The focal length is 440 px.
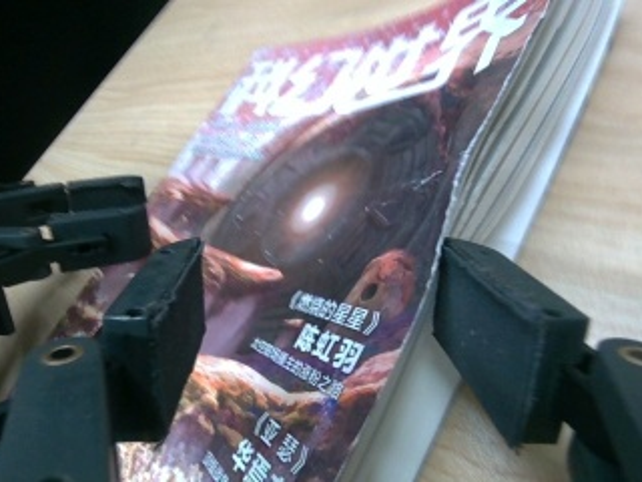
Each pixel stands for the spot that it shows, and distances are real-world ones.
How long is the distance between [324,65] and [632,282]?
6.23 inches

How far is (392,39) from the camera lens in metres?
0.19

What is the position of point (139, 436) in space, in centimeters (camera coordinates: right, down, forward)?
(-3.1, 3.4, 7.2)

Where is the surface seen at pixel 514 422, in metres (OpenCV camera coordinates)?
(0.032, 0.030, 0.074)

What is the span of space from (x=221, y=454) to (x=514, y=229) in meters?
0.10

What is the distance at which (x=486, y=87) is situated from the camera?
0.13 meters

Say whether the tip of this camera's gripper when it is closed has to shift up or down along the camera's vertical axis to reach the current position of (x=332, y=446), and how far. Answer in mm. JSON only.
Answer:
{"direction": "down", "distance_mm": 36}

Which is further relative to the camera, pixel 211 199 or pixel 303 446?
pixel 211 199

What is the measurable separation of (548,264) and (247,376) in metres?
0.09

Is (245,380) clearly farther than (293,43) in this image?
No

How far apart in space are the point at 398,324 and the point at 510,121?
0.06m

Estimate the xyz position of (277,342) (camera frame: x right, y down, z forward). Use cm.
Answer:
(-1.2, 2.8, 12.2)

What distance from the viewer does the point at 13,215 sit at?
0.678ft

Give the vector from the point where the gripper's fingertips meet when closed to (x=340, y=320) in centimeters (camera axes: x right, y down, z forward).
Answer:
(0.6, 1.3, -0.3)

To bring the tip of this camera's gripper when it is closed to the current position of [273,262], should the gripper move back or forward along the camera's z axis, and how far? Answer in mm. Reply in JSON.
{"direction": "forward", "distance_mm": 44}

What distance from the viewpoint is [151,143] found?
11.36 inches

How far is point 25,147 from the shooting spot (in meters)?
0.54

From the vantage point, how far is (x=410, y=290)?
99 millimetres

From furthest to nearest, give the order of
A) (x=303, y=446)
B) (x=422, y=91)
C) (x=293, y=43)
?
(x=293, y=43), (x=422, y=91), (x=303, y=446)

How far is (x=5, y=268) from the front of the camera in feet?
0.51

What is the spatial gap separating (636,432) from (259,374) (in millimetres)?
84

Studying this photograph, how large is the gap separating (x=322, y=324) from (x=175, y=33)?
0.38 m

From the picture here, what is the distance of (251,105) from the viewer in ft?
0.76

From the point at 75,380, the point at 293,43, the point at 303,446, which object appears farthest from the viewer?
the point at 293,43

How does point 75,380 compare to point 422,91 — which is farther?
point 422,91

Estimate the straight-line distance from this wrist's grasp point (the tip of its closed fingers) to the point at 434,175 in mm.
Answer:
40

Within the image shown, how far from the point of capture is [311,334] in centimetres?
11.4
